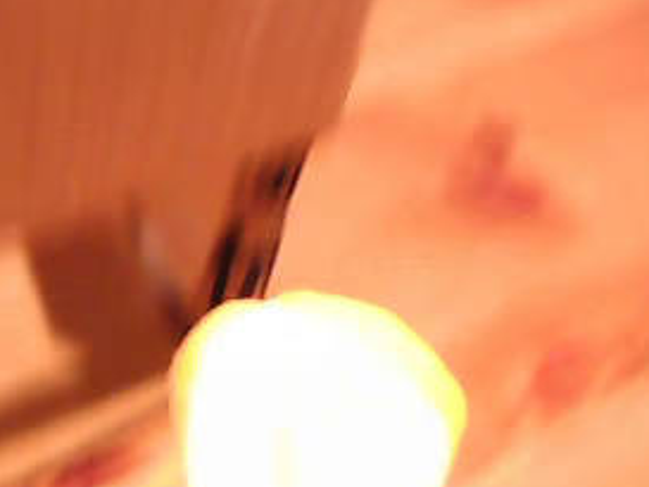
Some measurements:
depth at the footbag at (312,443): 8.9 cm.
pixel (455,110) range from camera: 41.7 cm.
pixel (181,138) or pixel (457,241) in front: Pixel (181,138).
pixel (628,29) camera depth: 48.2 cm.
pixel (452,136) range from camera: 40.6 cm.
pixel (486,350) depth (from camera): 34.2 cm.
pixel (605,333) z distance from camera: 36.1 cm.
